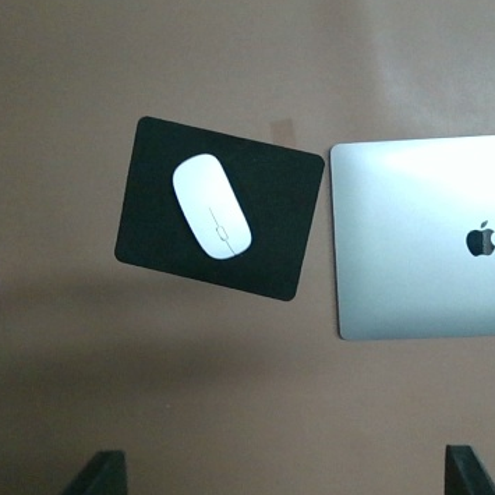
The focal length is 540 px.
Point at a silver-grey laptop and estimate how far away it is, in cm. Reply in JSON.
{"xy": [483, 234], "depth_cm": 56.7}
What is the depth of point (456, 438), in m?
0.606
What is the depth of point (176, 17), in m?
0.564
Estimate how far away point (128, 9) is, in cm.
56.5
